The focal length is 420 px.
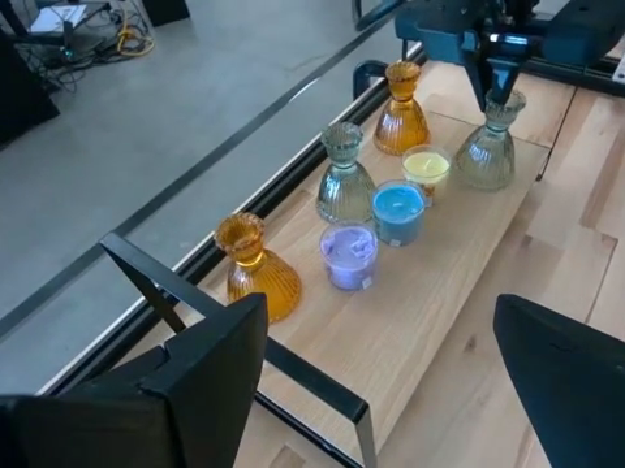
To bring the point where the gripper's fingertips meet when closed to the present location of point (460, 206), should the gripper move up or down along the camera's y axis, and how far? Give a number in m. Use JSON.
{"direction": "up", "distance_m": 0.049}

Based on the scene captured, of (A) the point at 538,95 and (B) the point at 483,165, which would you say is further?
(A) the point at 538,95

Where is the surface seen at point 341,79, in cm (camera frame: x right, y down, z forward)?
(16.2, -83.1, 227.3)

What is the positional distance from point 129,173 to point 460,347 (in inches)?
76.08

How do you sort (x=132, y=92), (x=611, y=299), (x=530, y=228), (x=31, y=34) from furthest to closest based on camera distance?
(x=31, y=34) → (x=132, y=92) → (x=530, y=228) → (x=611, y=299)

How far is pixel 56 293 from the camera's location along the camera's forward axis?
1603mm

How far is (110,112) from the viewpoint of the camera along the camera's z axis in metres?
2.367

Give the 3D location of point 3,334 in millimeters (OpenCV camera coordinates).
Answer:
(-1059, 348, 1517)

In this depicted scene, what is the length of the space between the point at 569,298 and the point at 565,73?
40.4 cm

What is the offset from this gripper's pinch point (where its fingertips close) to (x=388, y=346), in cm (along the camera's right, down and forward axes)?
(4.5, 7.4, 23.7)

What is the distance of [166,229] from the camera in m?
1.731

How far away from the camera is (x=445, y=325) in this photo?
0.350 metres

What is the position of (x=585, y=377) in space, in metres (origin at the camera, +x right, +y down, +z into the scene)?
(0.047, 0.025, 0.069)

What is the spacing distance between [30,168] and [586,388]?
8.221ft

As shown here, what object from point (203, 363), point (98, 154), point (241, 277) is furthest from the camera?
point (98, 154)

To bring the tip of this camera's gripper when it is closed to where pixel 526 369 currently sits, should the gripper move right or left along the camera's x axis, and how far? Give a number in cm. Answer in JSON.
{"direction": "right", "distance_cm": 2.8}

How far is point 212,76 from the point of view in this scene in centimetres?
246.9

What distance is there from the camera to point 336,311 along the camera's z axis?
0.374 meters

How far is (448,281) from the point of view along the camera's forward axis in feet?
1.235

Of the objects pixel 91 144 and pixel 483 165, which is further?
pixel 91 144

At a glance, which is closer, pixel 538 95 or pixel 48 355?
pixel 538 95

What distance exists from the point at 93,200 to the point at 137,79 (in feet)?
3.273

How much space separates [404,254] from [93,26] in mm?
3252

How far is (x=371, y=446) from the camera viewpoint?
0.256 meters

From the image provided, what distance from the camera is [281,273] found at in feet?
1.233

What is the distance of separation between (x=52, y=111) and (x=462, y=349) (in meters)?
2.619

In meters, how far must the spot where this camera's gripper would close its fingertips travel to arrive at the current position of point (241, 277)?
0.263
